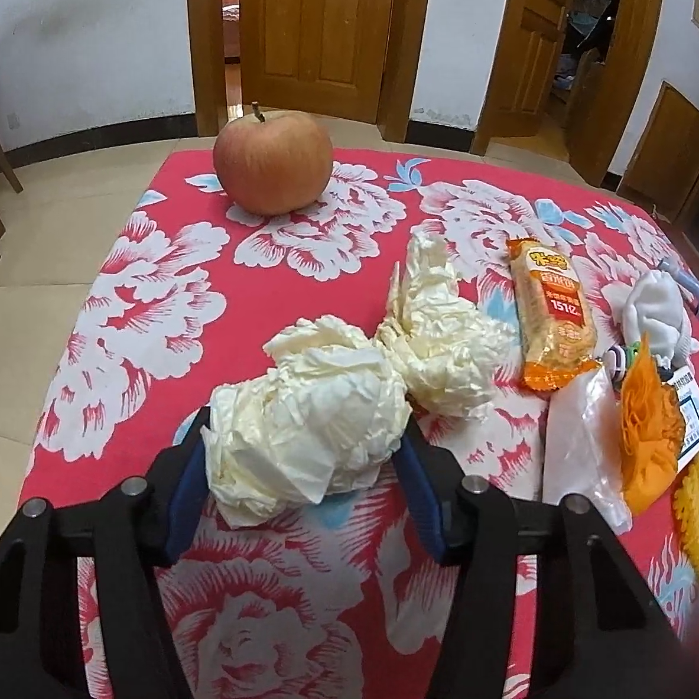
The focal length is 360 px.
Question: If a portrait-mode effect kept the foreground crisp and blurred the background, which of the crumpled cream paper wad or the apple would end up blurrier?
Answer: the apple

Question: Suppose the snack packet at (550,315) slid a tiny bit left within the picture. Would its on-screen distance from the crumpled cream paper wad grow?
Answer: no

Question: Which direction would be a mistaken instruction for sliding from the snack packet at (550,315) over to the crumpled cream paper wad in this image, right or left?
Answer: right

Question: Moving the crumpled cream paper wad and the apple only sideways so that one eclipses the other as seen from the camera, which does the eclipsing, the crumpled cream paper wad or the apple?
Answer: the crumpled cream paper wad

Question: Once the picture is rotated 180 degrees, which would have the larger top-origin y pixel value, the apple or the snack packet at (550,315)?
Answer: the apple

